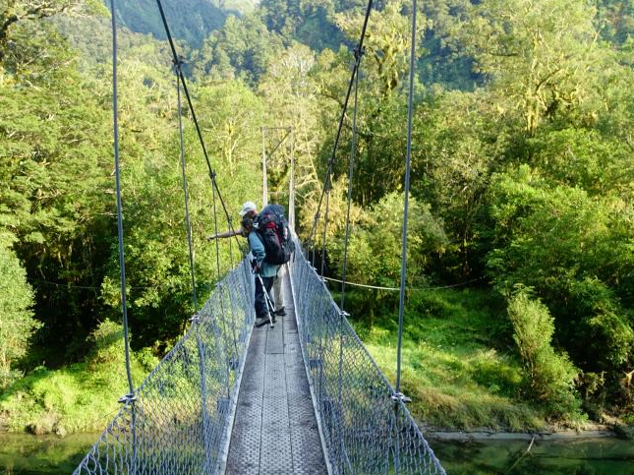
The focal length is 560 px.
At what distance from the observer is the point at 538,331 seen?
9.40 m

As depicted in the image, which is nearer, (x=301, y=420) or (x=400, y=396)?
(x=400, y=396)

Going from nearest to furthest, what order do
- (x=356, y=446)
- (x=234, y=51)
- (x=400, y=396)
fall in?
(x=400, y=396), (x=356, y=446), (x=234, y=51)

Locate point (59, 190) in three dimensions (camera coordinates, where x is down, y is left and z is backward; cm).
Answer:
(-90, 488, -1012)

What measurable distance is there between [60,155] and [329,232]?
19.7 feet

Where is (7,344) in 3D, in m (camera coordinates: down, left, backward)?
(1.80, 5.21, -8.77)

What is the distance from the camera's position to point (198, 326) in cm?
246

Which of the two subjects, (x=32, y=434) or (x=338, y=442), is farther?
(x=32, y=434)

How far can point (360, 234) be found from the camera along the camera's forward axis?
474 inches

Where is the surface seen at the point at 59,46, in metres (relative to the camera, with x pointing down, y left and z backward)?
(-3.64, 4.93, -10.36)

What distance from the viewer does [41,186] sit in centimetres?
989

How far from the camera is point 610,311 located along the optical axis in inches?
382

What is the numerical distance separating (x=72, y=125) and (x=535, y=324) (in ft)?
28.5

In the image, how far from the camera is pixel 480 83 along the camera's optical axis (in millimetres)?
28089

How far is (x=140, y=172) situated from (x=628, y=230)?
28.7 ft

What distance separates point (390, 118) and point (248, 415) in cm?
1227

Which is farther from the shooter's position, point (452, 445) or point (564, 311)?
point (564, 311)

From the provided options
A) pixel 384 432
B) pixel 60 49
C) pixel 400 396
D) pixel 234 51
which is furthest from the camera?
pixel 234 51

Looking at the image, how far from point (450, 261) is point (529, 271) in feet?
11.4

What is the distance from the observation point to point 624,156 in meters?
10.4

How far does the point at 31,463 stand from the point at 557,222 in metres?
9.53

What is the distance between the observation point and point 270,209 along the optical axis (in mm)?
3948

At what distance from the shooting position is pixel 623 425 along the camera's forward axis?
364 inches
